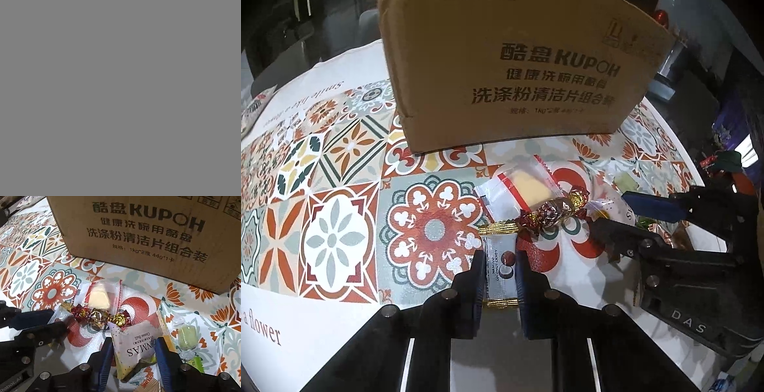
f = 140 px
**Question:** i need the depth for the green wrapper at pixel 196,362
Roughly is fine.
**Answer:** 11cm

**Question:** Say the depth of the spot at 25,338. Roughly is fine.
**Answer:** 9cm

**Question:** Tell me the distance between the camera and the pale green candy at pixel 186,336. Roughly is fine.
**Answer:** 13cm

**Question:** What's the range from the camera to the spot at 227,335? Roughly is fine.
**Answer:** 12cm

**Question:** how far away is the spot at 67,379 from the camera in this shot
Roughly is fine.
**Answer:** 6cm

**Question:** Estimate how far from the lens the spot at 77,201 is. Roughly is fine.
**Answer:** 11cm

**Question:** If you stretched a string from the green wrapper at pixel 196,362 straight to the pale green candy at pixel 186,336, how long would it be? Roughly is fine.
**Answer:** 3cm

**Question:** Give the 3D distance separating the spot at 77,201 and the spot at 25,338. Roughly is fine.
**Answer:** 14cm

